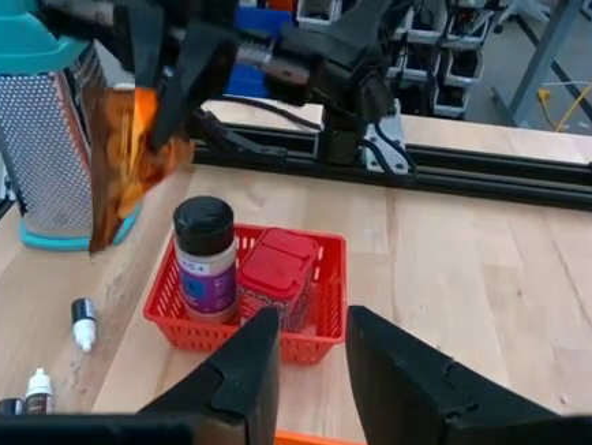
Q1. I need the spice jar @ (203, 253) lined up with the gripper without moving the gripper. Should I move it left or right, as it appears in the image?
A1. right

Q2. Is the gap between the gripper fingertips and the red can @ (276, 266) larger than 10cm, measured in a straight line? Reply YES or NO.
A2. YES

